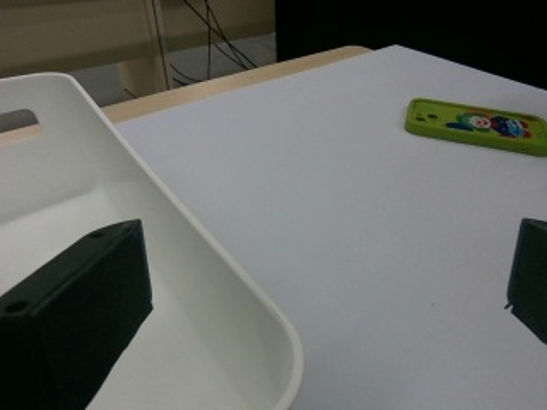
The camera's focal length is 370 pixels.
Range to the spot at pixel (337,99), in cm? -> Maybe 47.3cm.
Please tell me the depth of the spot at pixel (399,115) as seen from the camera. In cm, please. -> I'd estimate 44.0cm.
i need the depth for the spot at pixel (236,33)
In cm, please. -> Around 179.2cm.
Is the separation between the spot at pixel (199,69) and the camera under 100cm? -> No
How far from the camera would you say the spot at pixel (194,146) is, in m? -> Somewhere near 0.376m.
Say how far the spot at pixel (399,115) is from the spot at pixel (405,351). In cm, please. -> The distance is about 31.4cm.
